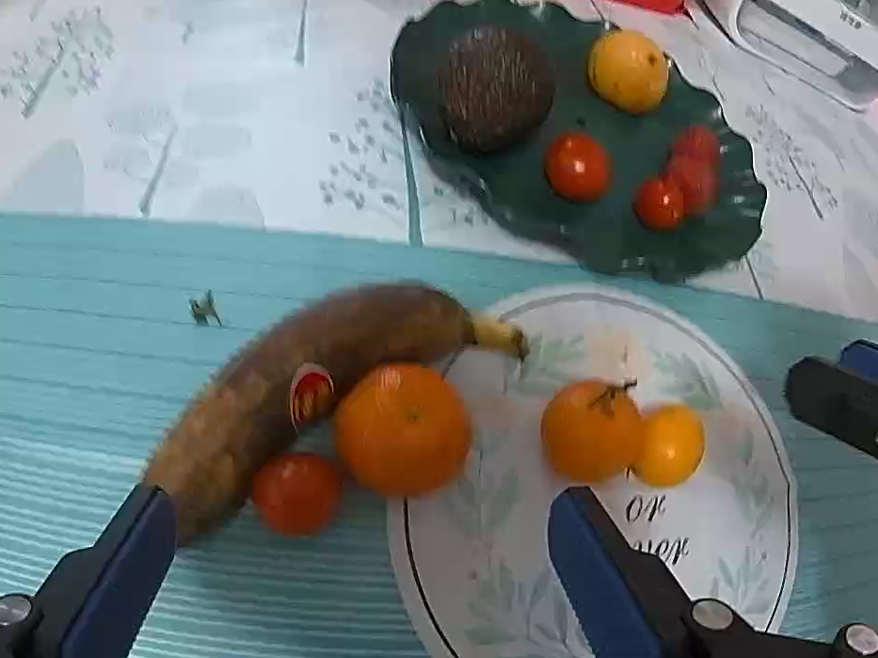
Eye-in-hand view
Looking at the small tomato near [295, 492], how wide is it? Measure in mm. 30 millimeters
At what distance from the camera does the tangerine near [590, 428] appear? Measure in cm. 19.4 centimeters
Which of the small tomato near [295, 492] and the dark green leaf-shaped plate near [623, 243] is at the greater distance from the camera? the dark green leaf-shaped plate
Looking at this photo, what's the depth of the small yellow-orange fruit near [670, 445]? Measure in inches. 7.8 inches
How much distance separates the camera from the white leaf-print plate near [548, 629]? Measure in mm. 186 millimeters
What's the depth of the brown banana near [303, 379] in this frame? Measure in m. 0.190 meters
